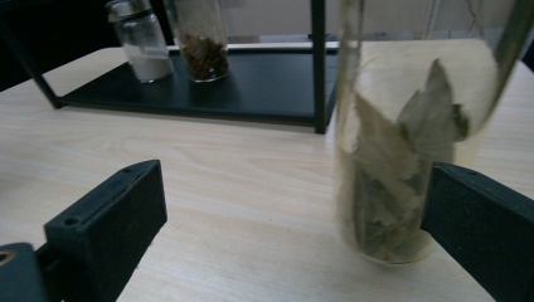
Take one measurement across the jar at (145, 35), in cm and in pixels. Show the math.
Real span ≈ 5.8 cm
Endpoints: (122, 46), (160, 29)
Apparent span = sqrt((160 - 122)^2 + (46 - 29)^2) = 42 px
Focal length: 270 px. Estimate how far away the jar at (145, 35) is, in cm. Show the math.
Distance = focal length * real span / apparent span = 270 * 5.8 / 42 = 37.3 cm
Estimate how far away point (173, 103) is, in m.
0.346
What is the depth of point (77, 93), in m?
0.410
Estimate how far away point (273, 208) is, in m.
0.203
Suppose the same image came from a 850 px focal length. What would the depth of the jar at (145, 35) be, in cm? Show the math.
Distance = focal length * real span / apparent span = 850 * 5.8 / 42 = 117.4 cm
